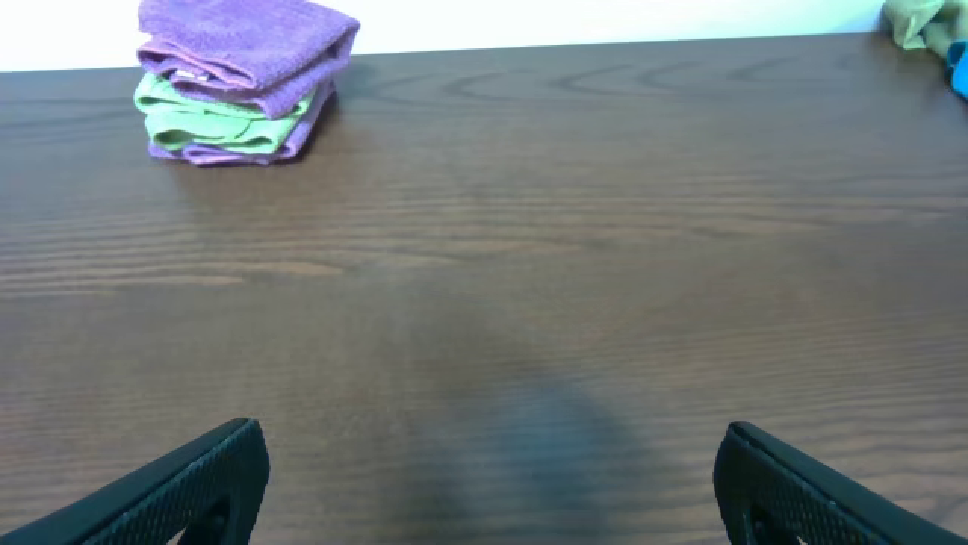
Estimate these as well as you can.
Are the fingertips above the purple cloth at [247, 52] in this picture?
no
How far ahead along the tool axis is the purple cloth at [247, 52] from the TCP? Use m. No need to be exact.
0.33m
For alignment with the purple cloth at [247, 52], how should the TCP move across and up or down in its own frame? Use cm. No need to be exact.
left 18cm; up 6cm
